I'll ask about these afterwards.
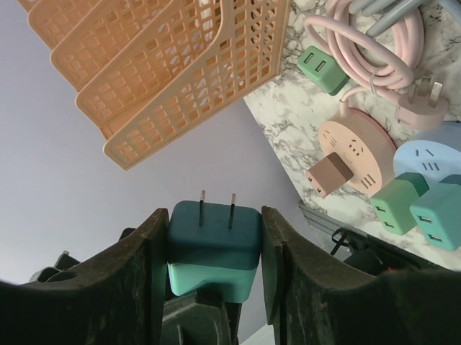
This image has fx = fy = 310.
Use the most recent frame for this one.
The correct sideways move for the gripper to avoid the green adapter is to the left.
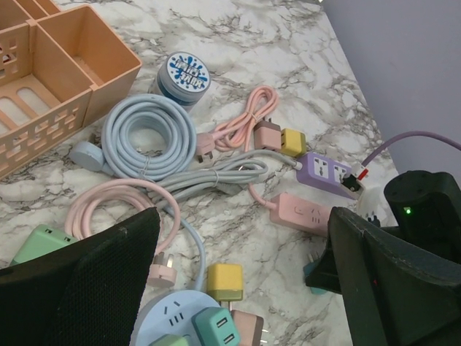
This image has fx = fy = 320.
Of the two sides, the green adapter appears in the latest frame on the left.
